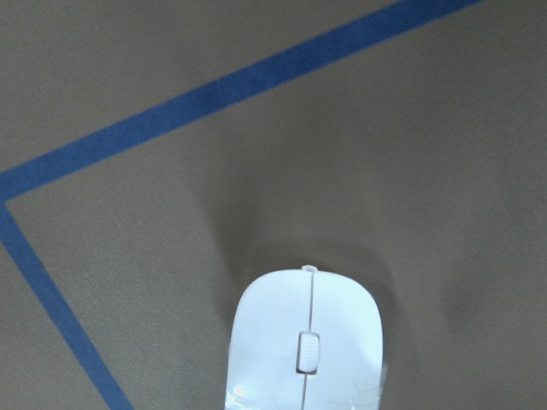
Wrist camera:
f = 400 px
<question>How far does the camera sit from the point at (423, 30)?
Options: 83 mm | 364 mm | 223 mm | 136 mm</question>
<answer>136 mm</answer>
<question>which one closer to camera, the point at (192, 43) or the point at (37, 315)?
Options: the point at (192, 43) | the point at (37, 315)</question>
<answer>the point at (192, 43)</answer>
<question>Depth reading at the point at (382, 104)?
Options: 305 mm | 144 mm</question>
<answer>144 mm</answer>
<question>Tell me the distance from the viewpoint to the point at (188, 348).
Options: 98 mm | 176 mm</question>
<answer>176 mm</answer>
